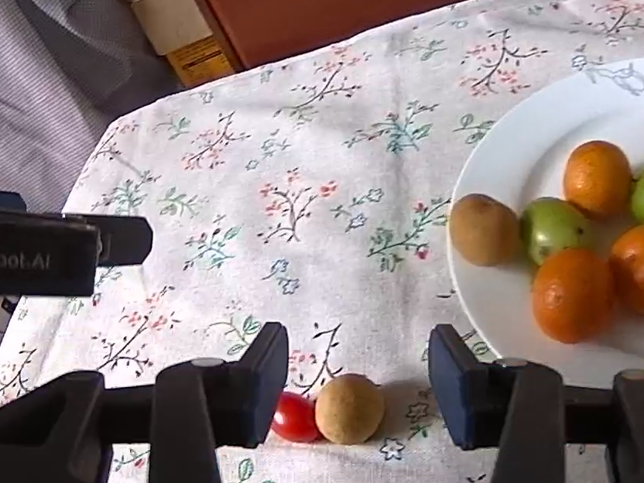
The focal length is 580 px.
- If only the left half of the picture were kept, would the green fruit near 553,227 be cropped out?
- Yes
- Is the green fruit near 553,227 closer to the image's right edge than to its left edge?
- Yes
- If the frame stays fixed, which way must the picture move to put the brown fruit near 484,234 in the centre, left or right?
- Left
